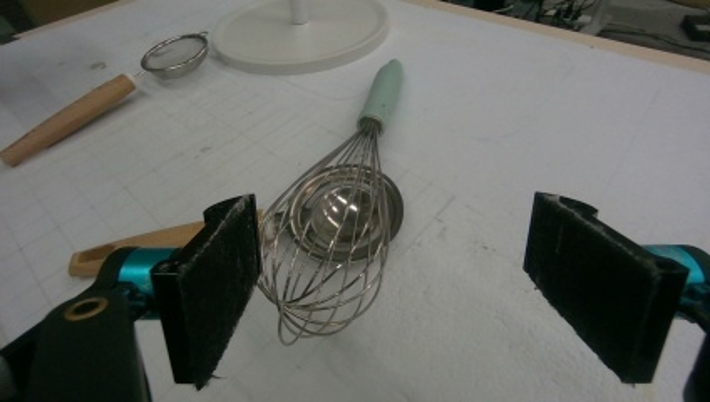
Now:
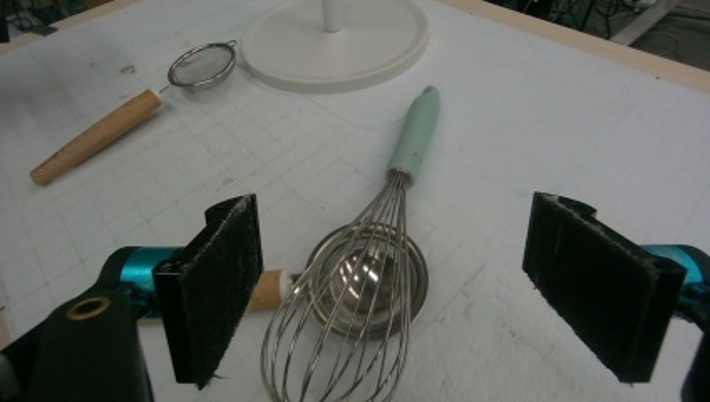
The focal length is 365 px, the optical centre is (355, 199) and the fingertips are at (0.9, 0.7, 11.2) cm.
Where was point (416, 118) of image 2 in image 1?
[382, 81]
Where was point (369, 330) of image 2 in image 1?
[351, 253]
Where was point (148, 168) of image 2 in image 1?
[124, 144]
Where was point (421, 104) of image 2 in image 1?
[386, 72]
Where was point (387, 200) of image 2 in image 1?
[360, 146]
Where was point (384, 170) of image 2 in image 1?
[355, 129]
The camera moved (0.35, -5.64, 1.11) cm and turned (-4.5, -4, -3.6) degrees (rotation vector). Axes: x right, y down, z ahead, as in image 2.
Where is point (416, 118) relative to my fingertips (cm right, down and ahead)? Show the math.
In image 1: (382, 81)
Lens distortion: small
Corrected for the turn = (382, 81) rotated by (4.5, 4, 3.6) degrees = (418, 50)
Shift in y = 50 - 118 = -68 px
Pixels from centre = 50 - 199 = -149 px
Depth = (focal length × move down - pixels from centre × move ahead) / shift = (365 × (-5.64) - (-149) × 1.11) / (-68) = (-2058.6 - (-165.39)) / (-68) = -1893.21 / (-68) = 27.8 cm
Right of the camera = (x - centre x) × depth / focal length = (416 - 355) × 27.8 / 365 = 4.6 cm
Down from the camera = (y - centre y) × depth / focal length = (118 - 199) × 27.8 / 365 = -6.2 cm
Offset = (right, down, depth) - fingertips = (4.6, -6.2, 27.8) - (0.9, 0.7, 11.2) = (3.7, -6.9, 16.6) cm
Would closing now pinch that exact spot? no
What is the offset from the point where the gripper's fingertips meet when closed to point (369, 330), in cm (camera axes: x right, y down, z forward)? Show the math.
In image 1: (351, 253)
Lens distortion: small
Corrected for the turn = (351, 253) rotated by (4.5, 4, 3.6) degrees = (374, 224)
Shift in y = 224 - 330 = -106 px
Pixels from centre = 224 - 199 = 25 px
Depth = (focal length × move down - pixels from centre × move ahead) / shift = (365 × (-5.64) - 25 × 1.11) / (-106) = (-2058.6 - 27.75) / (-106) = -2086.35 / (-106) = 19.7 cm
Right of the camera = (x - centre x) × depth / focal length = (369 - 355) × 19.7 / 365 = 0.8 cm
Down from the camera = (y - centre y) × depth / focal length = (330 - 199) × 19.7 / 365 = 7.1 cm
Offset = (right, down, depth) - fingertips = (0.8, 7.1, 19.7) - (0.9, 0.7, 11.2) = (-0.1, 6.4, 8.5) cm
Would closing now pinch that exact spot? no
